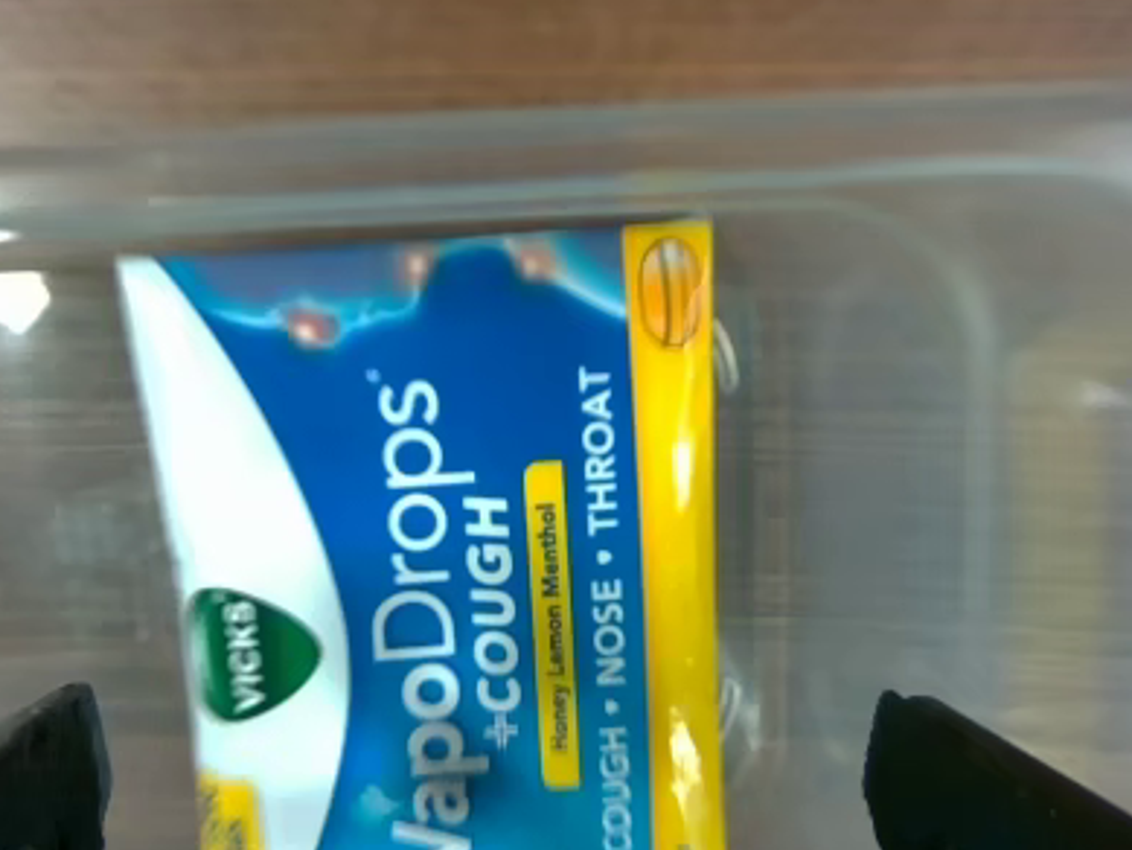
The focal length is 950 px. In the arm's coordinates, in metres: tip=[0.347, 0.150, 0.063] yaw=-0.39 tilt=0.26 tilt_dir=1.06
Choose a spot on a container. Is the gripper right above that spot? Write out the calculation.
Container: pixel (1034, 336)
Spot straight below the gripper: (504, 595)
Error right in the picture ≈ 0.093 m
Error up in the picture ≈ 0.032 m
Picture right, in the arm's axes = (cos(yaw), sin(yaw)) = (cos(-0.39), sin(-0.39)) = (0.925, -0.380)
Picture up, in the arm's axes = (-sin(yaw), cos(yaw)) = (0.380, 0.925)
Move = error right × picture right + error up × picture up = 0.093 × (0.925, -0.380) + 0.032 × (0.380, 0.925) = (0.098, -0.006) m
New position = tip + move = (0.347, 0.150) + (0.098, -0.006) = (0.445, 0.144) m
Distance to move = √(0.098² + (-0.006)²) = 0.098 m
Lined up (within 0.02 m)? 0.098 ≥ 0.02, so no
